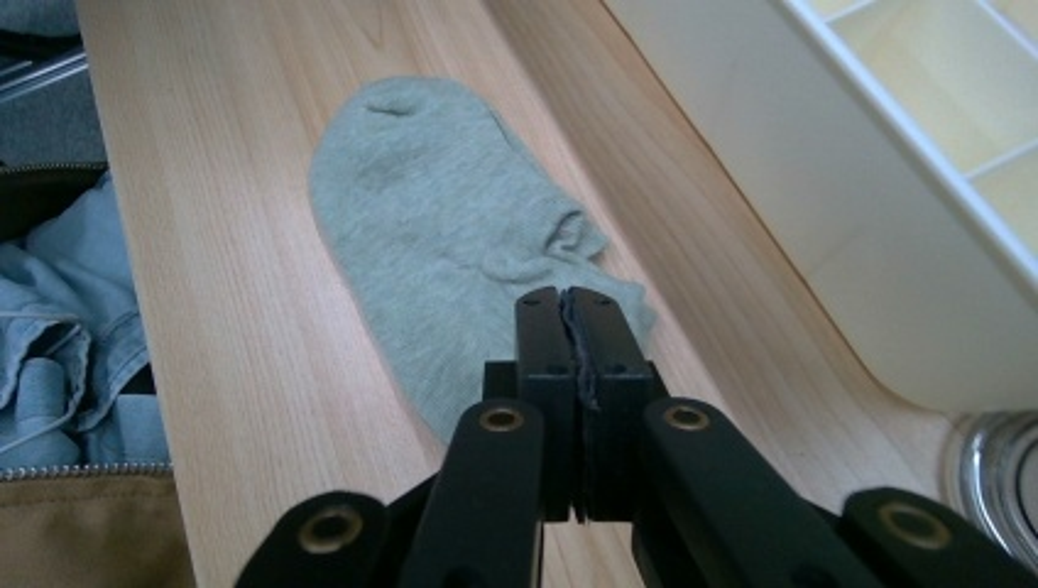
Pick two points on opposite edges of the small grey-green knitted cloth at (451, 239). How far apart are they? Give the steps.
Actual size ≈ 8.3 cm
Opposite edges: (353, 290), (556, 186)
Size in pixels = √((556 − 353)² + (290 − 186)²) = 228 px
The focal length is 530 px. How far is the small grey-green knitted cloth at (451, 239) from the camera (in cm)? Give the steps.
Distance = focal length × actual size ÷ size in pixels = 530 × 8.3 ÷ 228 = 19.3 cm
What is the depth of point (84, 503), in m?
0.184
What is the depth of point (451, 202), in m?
0.196
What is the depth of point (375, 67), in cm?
22.3
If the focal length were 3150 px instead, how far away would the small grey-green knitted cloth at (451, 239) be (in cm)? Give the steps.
Distance = focal length × actual size ÷ size in pixels = 3150 × 8.3 ÷ 228 = 114.7 cm
